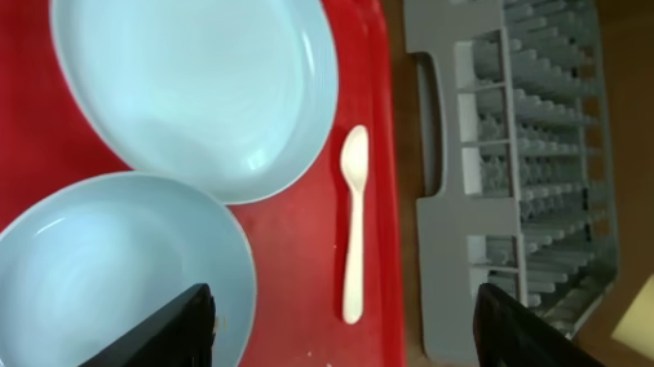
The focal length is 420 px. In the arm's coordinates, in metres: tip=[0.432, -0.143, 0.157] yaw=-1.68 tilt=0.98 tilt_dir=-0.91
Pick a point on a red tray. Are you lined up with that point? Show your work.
Red tray: pixel (18, 146)
Where the gripper would land if lowered vertically: (101, 258)
Error right in the picture ≈ -0.038 m
Error up in the picture ≈ 0.050 m
Picture right, in the arm's axes = (cos(yaw), sin(yaw)) = (cos(-1.68), sin(-1.68)) = (-0.109, -0.994)
Picture up, in the arm's axes = (-sin(yaw), cos(yaw)) = (0.994, -0.109)
Move = error right * picture right + error up * picture up = -0.038 * (-0.109, -0.994) + 0.050 * (0.994, -0.109) = (0.054, 0.032) m
Target = tip + move = (0.432, -0.143) + (0.054, 0.032) = (0.486, -0.111) m
Length of the move = sqrt(0.054^2 + 0.032^2) = 0.063 m
Lined up (within 0.02 m)? 0.063 >= 0.02, so no
